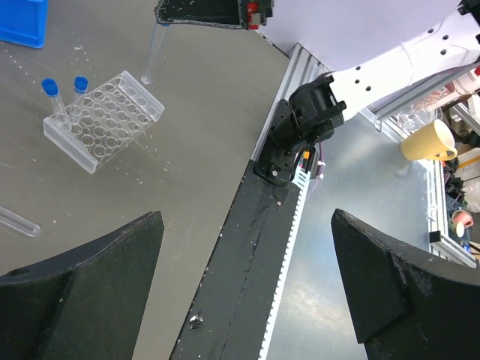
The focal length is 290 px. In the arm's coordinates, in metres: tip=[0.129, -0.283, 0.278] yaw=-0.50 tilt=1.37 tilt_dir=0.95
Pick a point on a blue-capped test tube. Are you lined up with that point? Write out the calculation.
Blue-capped test tube: at (80, 82)
Going straight down, the gripper lands at: (141, 281)
Error right in the picture: about -0.114 m
Error up in the picture: about 0.188 m
Picture right, in the arm's axes = (cos(yaw), sin(yaw)) = (cos(-0.50), sin(-0.50)) = (0.878, -0.479)
Picture up, in the arm's axes = (-sin(yaw), cos(yaw)) = (0.479, 0.878)
Move = error right * picture right + error up * picture up = -0.114 * (0.878, -0.479) + 0.188 * (0.479, 0.878) = (-0.010, 0.220) m
New position = tip + move = (0.129, -0.283) + (-0.010, 0.220) = (0.119, -0.063) m
Length of the move = sqrt((-0.010)^2 + 0.220^2) = 0.220 m
Lined up (within 0.02 m)? 0.220 >= 0.02, so no
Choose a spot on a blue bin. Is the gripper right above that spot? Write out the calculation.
Blue bin: at (22, 16)
Going straight down, the gripper lands at: (141, 281)
Error right in the picture: about -0.199 m
Error up in the picture: about 0.288 m
Picture right, in the arm's axes = (cos(yaw), sin(yaw)) = (cos(-0.50), sin(-0.50)) = (0.878, -0.479)
Picture up, in the arm's axes = (-sin(yaw), cos(yaw)) = (0.479, 0.878)
Move = error right * picture right + error up * picture up = -0.199 * (0.878, -0.479) + 0.288 * (0.479, 0.878) = (-0.037, 0.348) m
New position = tip + move = (0.129, -0.283) + (-0.037, 0.348) = (0.092, 0.065) m
Length of the move = sqrt((-0.037)^2 + 0.348^2) = 0.350 m
Lined up (within 0.02 m)? 0.350 >= 0.02, so no
